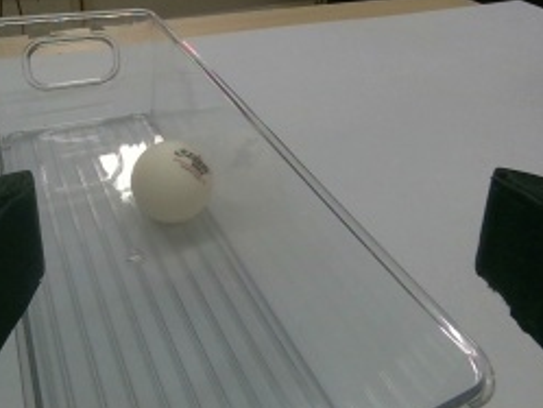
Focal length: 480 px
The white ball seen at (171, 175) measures 3.7 cm across.
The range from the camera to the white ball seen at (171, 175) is 21.9 cm.
